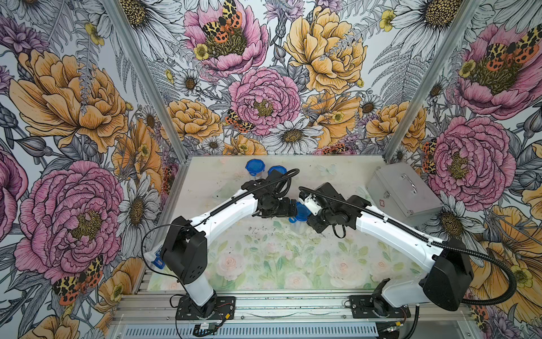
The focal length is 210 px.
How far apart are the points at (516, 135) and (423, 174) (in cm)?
39.7
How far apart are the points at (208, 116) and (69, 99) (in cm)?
54.3
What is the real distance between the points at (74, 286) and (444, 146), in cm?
133.3
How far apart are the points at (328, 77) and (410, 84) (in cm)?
37.5
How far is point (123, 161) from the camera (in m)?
0.786
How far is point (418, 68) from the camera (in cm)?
90.6
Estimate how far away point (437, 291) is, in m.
0.438
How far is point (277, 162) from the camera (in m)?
1.234
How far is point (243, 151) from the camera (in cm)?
126.1
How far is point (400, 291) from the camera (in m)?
0.576
